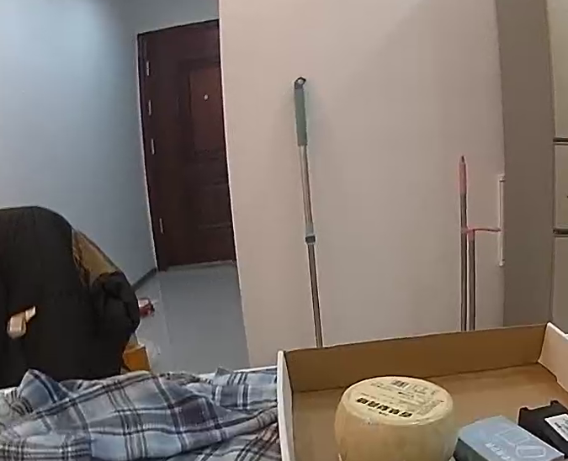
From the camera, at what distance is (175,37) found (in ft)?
14.031

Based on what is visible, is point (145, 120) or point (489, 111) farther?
point (145, 120)

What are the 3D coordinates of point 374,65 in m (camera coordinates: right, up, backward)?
(0.282, 0.573, -1.688)

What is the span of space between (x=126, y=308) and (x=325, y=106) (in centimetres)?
90.4

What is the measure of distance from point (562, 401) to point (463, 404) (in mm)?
84

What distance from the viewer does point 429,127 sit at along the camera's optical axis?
1695 mm

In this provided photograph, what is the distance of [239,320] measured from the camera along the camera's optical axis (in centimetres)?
297.0

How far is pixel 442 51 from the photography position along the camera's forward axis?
1657 millimetres

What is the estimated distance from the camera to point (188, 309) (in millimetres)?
3287

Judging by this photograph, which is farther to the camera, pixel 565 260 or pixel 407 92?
pixel 407 92

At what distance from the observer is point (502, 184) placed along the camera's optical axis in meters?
1.686

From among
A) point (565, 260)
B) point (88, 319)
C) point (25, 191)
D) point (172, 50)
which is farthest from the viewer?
point (172, 50)

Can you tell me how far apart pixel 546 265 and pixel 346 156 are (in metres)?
0.748

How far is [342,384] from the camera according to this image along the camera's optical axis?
16.19 inches

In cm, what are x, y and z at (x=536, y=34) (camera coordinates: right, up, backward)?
(66.2, 59.0, -126.2)

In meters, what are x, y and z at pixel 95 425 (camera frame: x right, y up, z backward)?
(-0.151, -0.141, -0.362)

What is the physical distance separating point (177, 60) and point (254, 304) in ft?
10.348

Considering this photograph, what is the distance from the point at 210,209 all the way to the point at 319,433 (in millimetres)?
4161

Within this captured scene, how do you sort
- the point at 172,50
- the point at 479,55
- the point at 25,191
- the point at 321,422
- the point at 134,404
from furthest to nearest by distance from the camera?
the point at 172,50 > the point at 25,191 > the point at 479,55 > the point at 134,404 > the point at 321,422

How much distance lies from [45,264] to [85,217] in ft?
6.594

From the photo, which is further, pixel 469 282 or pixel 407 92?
pixel 407 92

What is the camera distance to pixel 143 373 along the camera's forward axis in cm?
41.0

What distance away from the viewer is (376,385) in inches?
11.75
